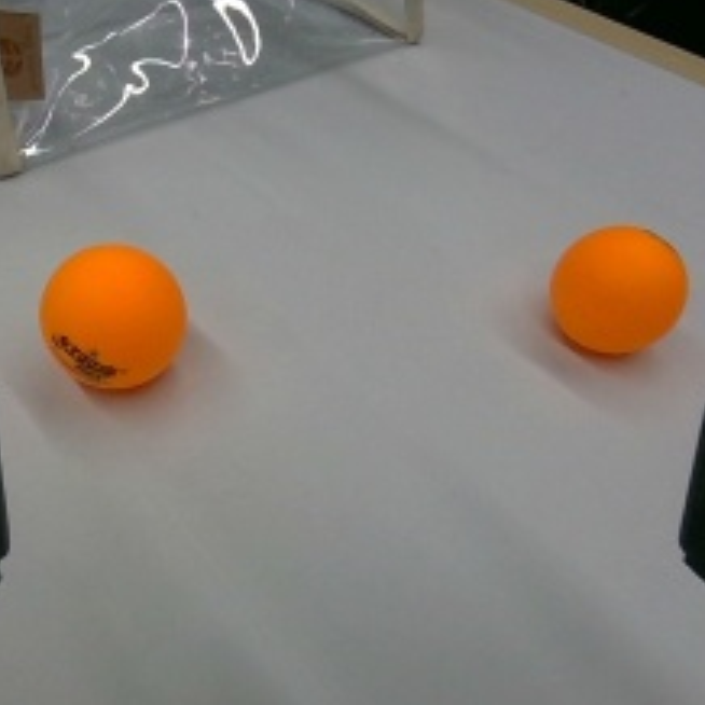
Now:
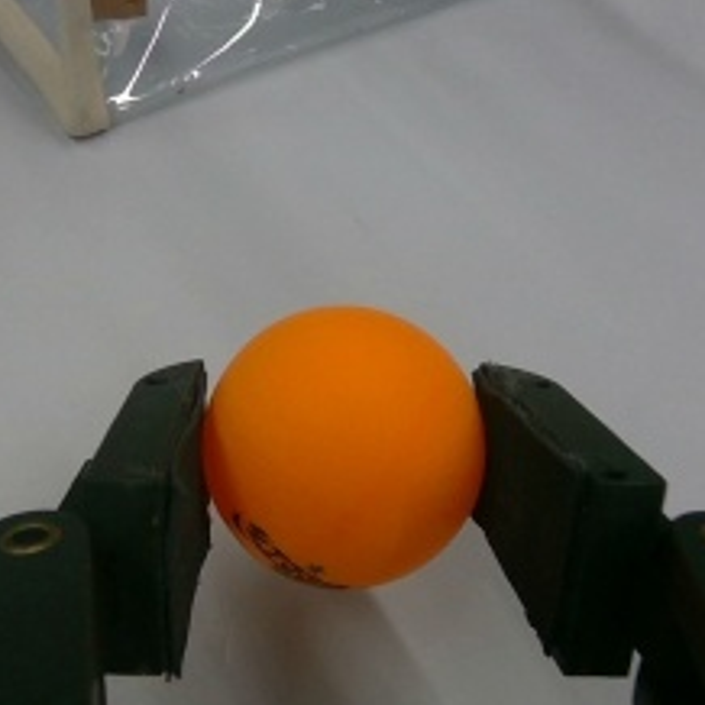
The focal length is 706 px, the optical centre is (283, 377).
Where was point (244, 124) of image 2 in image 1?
[116, 164]
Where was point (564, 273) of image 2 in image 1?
[333, 232]
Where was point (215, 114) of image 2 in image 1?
[95, 160]
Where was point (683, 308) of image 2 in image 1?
[412, 246]
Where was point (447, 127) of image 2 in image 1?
[257, 159]
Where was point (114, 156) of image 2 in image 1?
[25, 186]
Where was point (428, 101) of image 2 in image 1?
[245, 145]
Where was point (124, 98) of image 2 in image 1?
[32, 151]
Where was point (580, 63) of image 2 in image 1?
[352, 119]
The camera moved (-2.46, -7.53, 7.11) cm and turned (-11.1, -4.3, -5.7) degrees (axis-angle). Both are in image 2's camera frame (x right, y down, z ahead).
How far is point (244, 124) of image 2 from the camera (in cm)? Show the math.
Same point in image 1: (116, 164)
Lens distortion: small
Without the rotation = (116, 164) rotated by (11.1, 4.3, 5.7) degrees = (190, -7)
Shift in y = -7 - 124 = -131 px
Pixels from centre = -7 - 377 = -384 px
Depth = (focal length × move down - pixels from centre × move ahead) / shift = (706 × (-7.53) - (-384) × 7.11) / (-131) = (-5316.18 - (-2730.24)) / (-131) = -2585.94 / (-131) = 19.7 cm
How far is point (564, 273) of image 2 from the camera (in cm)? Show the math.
Same point in image 1: (333, 232)
Lens distortion: small
Without the rotation = (333, 232) rotated by (11.1, 4.3, 5.7) degrees = (414, 89)
Shift in y = 89 - 273 = -184 px
Pixels from centre = 89 - 377 = -288 px
Depth = (focal length × move down - pixels from centre × move ahead) / shift = (706 × (-7.53) - (-288) × 7.11) / (-184) = (-5316.18 - (-2047.68)) / (-184) = -3268.5 / (-184) = 17.8 cm
